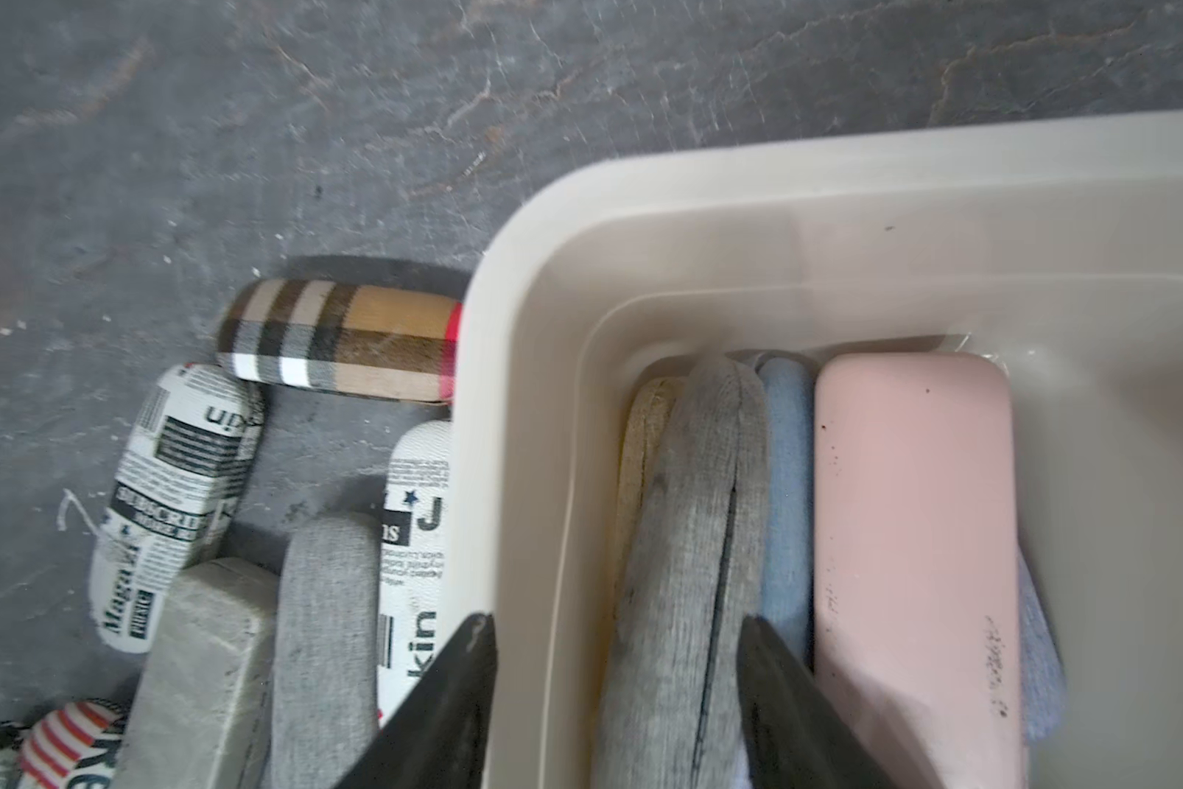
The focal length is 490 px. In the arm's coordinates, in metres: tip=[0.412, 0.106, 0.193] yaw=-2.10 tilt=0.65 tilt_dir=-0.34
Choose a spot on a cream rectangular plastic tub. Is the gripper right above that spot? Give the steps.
Cream rectangular plastic tub: at (1131, 256)
Spot straight below the gripper: (650, 569)
Gap right in the picture: about 0.126 m
Gap up in the picture: about 0.081 m
Picture right, in the arm's axes = (cos(yaw), sin(yaw)) = (cos(-2.10), sin(-2.10)) = (-0.505, -0.863)
Picture up, in the arm's axes = (-sin(yaw), cos(yaw)) = (0.863, -0.505)
Move = gap right * picture right + gap up * picture up = 0.126 * (-0.505, -0.863) + 0.081 * (0.863, -0.505) = (0.006, -0.150) m
Goal = tip + move = (0.412, 0.106) + (0.006, -0.150) = (0.418, -0.044) m
Distance to move = sqrt(0.006^2 + (-0.150)^2) = 0.150 m
Lined up (within 0.02 m)? 0.150 >= 0.02, so no
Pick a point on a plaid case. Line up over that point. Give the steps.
Plaid case: at (317, 335)
Spot straight below the gripper: (650, 569)
Gap right in the picture: about -0.191 m
Gap up in the picture: about 0.090 m
Picture right, in the arm's axes = (cos(yaw), sin(yaw)) = (cos(-2.10), sin(-2.10)) = (-0.505, -0.863)
Picture up, in the arm's axes = (-sin(yaw), cos(yaw)) = (0.863, -0.505)
Move = gap right * picture right + gap up * picture up = -0.191 * (-0.505, -0.863) + 0.090 * (0.863, -0.505) = (0.174, 0.119) m
Goal = tip + move = (0.412, 0.106) + (0.174, 0.119) = (0.586, 0.225) m
Distance to move = sqrt(0.174^2 + 0.119^2) = 0.211 m
Lined up to begin with (within 0.02 m)? 0.211 >= 0.02, so no
